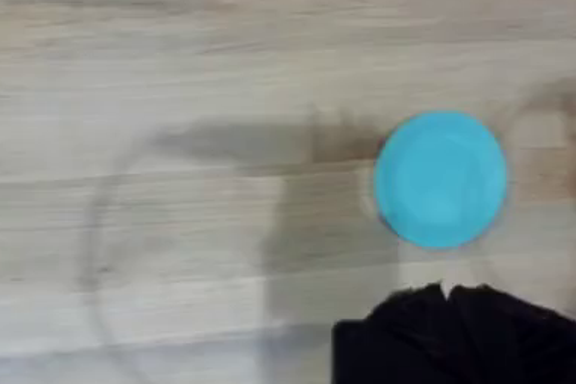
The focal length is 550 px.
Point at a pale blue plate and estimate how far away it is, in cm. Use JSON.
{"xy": [440, 167], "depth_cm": 46.9}
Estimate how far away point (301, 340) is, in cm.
48.1
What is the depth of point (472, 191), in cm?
47.5
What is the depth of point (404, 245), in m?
0.480
